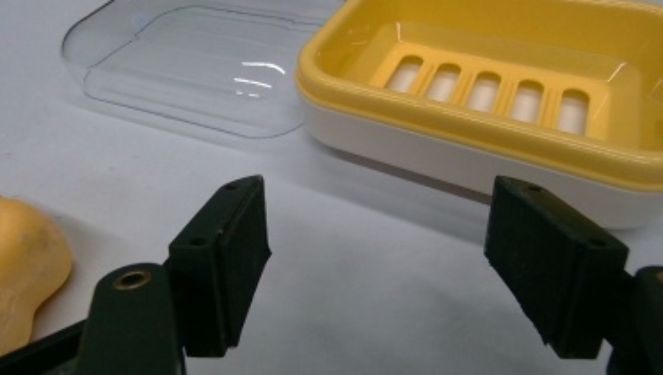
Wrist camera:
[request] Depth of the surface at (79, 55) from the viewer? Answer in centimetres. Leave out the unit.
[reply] 22.2
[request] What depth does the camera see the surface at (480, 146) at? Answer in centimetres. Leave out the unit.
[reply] 11.3
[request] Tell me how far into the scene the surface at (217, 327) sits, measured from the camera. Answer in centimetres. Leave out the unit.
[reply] 6.9
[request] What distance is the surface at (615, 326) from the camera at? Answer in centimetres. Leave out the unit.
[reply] 6.4
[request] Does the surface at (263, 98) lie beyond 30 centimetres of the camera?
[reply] no
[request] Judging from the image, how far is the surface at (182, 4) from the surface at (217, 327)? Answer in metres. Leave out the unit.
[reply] 0.241
